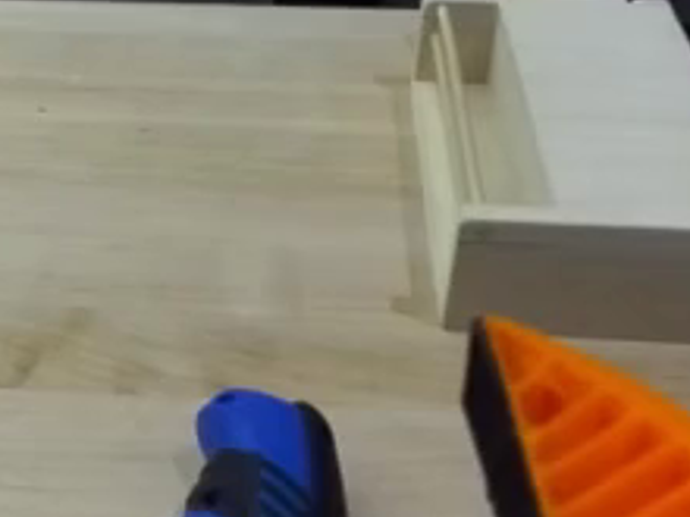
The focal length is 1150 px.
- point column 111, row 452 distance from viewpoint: 15 inches
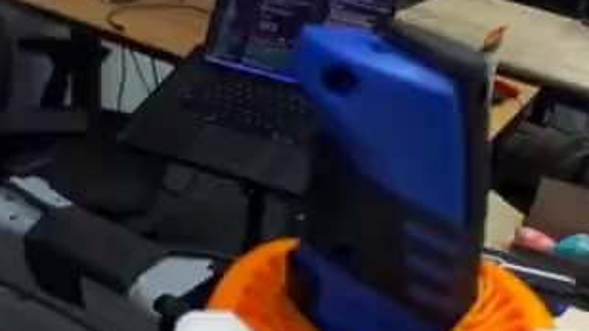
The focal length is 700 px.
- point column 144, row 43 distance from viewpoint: 68 inches
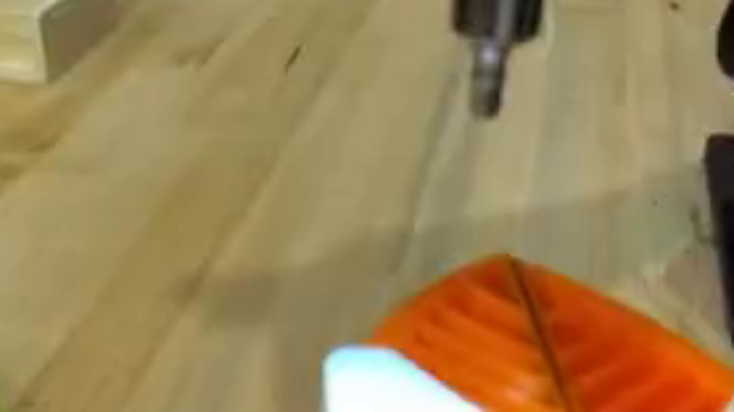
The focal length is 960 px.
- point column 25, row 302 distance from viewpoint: 17 inches
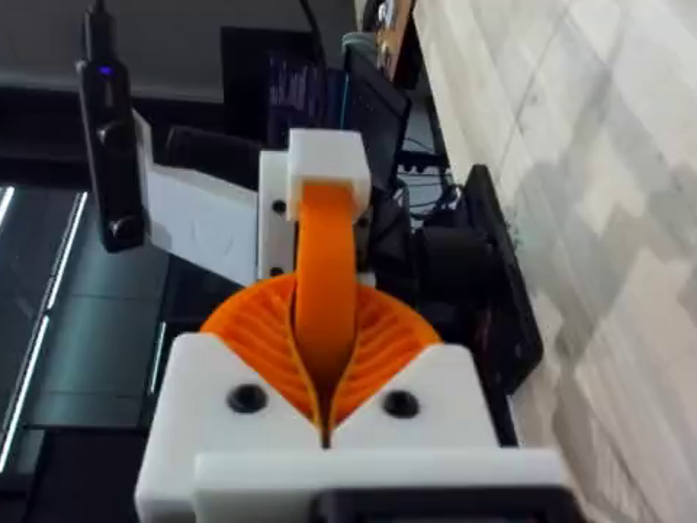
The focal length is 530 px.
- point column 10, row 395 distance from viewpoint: 101 inches
